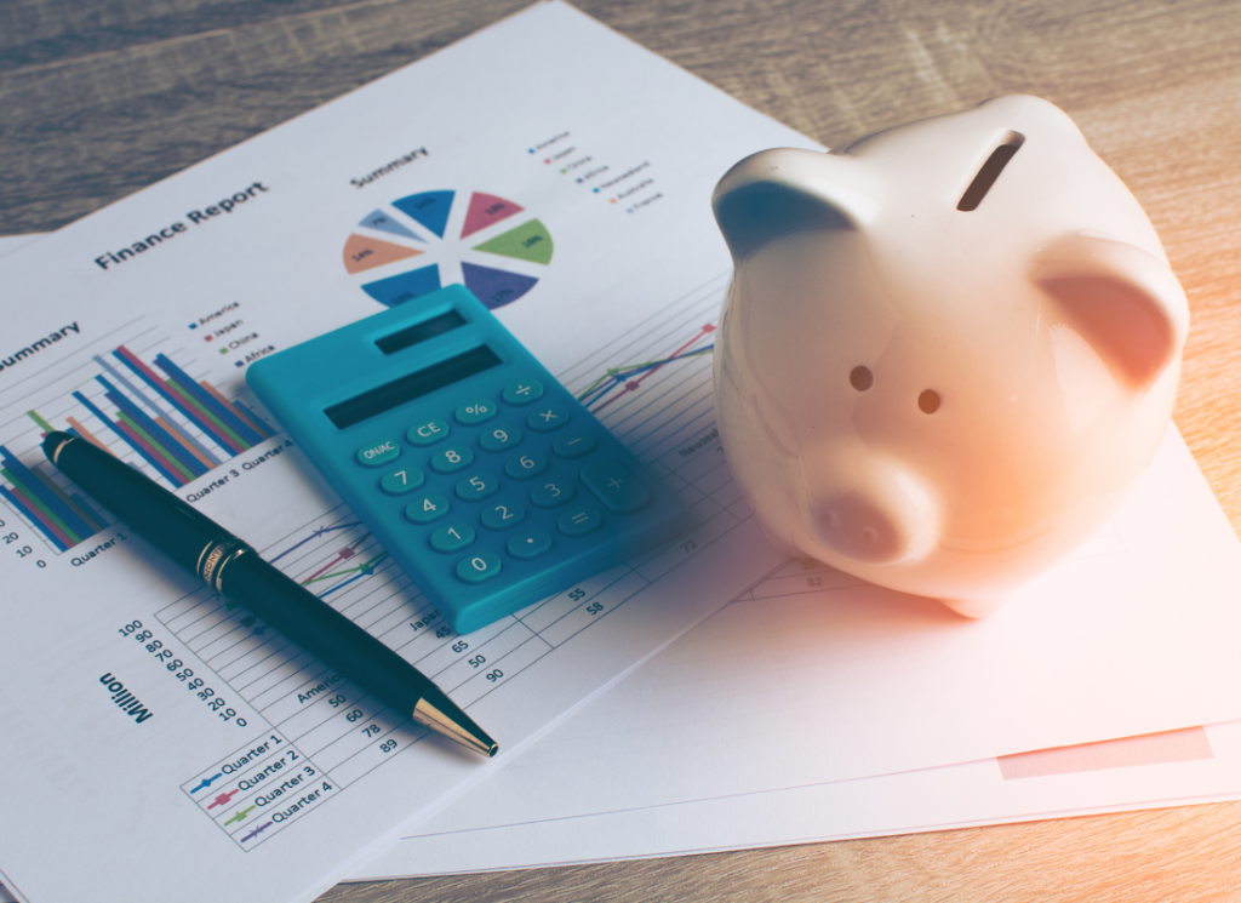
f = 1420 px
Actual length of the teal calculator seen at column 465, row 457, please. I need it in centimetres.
Taking its longest dimension, the teal calculator seen at column 465, row 457 measures about 10 cm.
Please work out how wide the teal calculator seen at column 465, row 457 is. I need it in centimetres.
Measured across, the teal calculator seen at column 465, row 457 comes to 6 cm.
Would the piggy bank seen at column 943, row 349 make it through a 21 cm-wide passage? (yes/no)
yes
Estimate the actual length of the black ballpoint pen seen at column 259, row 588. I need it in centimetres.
The estimate for the length of the black ballpoint pen seen at column 259, row 588 is 13 cm.
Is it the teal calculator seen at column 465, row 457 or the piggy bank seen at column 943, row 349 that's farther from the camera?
Between the teal calculator seen at column 465, row 457 and the piggy bank seen at column 943, row 349, the more distant from the lens is the teal calculator.
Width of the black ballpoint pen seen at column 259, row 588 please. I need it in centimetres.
The black ballpoint pen seen at column 259, row 588 measures 1 cm across.
